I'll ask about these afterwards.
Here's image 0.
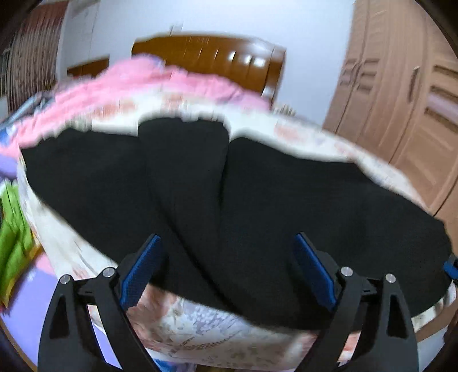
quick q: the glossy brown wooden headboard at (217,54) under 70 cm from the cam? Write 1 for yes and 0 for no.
0
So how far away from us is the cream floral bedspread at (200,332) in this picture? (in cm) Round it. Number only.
10
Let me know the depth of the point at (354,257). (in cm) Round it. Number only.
15
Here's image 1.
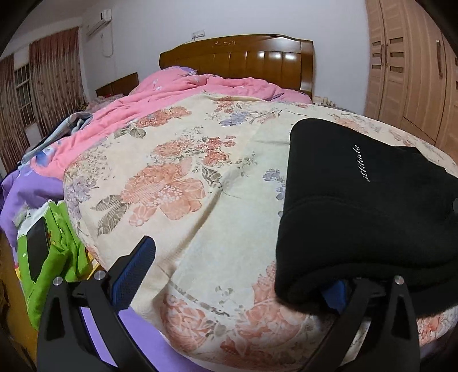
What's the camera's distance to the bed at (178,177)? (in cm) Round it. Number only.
20
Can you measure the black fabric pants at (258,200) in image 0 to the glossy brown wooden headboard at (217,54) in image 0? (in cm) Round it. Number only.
181
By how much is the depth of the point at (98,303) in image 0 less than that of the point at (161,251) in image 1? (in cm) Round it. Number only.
8
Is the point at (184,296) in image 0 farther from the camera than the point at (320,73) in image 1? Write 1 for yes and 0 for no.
0
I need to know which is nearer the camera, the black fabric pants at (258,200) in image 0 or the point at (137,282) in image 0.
point at (137,282) in image 0
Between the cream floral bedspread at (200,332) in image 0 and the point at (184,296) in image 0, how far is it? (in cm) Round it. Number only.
3
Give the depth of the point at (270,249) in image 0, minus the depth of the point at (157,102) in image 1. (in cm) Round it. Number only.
-64
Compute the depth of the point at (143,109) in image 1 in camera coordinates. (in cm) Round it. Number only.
73
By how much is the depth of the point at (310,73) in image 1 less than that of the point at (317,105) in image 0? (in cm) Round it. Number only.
29
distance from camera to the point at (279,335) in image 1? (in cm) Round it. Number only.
8
